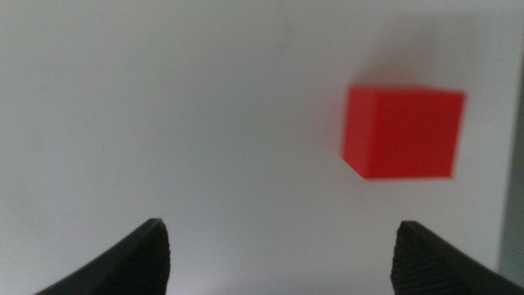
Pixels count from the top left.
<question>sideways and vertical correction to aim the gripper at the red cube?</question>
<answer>Right 3 in; up 0 in</answer>
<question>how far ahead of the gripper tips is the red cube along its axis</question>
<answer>3 in</answer>
